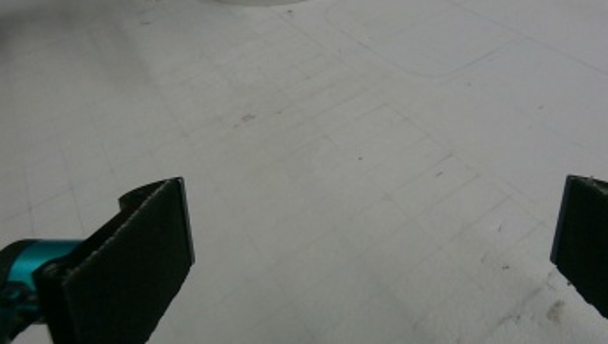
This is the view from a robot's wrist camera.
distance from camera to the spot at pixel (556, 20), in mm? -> 287 millimetres
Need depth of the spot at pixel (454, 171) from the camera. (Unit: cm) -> 20.3 centimetres
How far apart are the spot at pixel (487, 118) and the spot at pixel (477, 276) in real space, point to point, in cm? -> 10.8 centimetres
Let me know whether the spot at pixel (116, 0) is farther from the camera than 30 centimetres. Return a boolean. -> true
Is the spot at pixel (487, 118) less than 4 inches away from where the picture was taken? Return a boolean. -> false
